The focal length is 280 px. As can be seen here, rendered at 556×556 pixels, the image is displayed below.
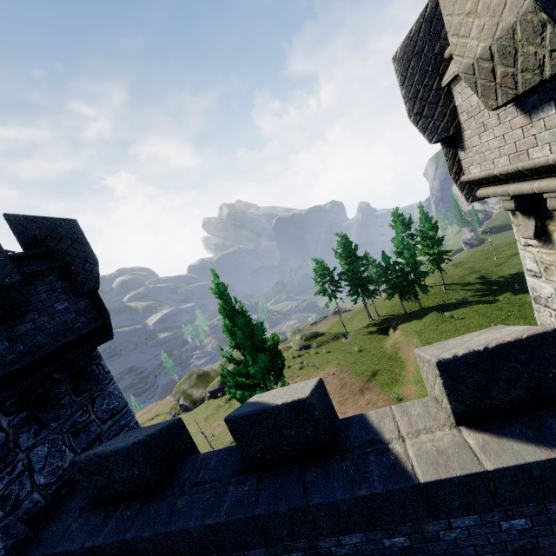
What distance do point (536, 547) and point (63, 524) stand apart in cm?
687

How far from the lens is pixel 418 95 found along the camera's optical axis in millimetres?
5203

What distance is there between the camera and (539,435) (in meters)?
3.11

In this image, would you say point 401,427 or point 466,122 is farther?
point 466,122

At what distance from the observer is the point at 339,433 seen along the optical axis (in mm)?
4250

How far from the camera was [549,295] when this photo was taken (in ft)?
16.6

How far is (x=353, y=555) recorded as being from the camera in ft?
11.5

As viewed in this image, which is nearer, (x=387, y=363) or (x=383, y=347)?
(x=387, y=363)

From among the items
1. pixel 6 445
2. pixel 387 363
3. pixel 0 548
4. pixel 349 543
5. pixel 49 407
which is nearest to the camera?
pixel 349 543

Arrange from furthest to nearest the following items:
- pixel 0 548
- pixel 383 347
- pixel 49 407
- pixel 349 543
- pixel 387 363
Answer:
pixel 383 347 > pixel 387 363 > pixel 49 407 > pixel 0 548 > pixel 349 543

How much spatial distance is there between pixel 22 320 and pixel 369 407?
2386 cm

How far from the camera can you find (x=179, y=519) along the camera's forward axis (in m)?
3.93

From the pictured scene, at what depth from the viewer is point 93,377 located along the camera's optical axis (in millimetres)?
6988

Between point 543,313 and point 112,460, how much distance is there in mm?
8206

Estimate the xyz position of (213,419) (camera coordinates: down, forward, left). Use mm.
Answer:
(19233, 37875, 8818)

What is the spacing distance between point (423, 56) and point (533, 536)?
7.04 m

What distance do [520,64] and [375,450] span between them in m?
4.80

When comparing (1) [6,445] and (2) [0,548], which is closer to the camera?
(2) [0,548]

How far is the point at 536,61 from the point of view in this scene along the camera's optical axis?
2.77 metres

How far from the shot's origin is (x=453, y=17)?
3.40 meters

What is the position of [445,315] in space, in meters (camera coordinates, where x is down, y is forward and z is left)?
(4.06, 29.88, -17.97)

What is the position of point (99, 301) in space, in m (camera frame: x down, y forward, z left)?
(0.62, 7.24, 4.65)

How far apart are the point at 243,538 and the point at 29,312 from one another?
574 centimetres
